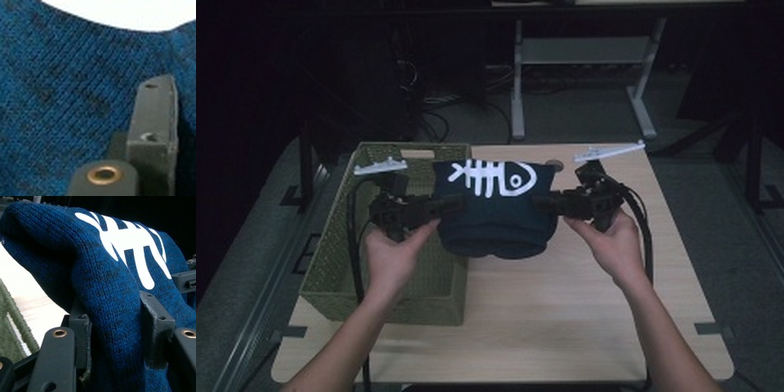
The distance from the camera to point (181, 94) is 9.2 centimetres.
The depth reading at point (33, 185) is 13.8 centimetres.
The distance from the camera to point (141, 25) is 11.2 centimetres.
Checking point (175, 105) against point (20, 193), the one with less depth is point (175, 105).
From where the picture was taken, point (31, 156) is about 13.9 centimetres away.
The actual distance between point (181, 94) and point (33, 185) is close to 6.7 centimetres.
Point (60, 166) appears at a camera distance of 12.9 centimetres.
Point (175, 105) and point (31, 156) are 6.6 centimetres apart.
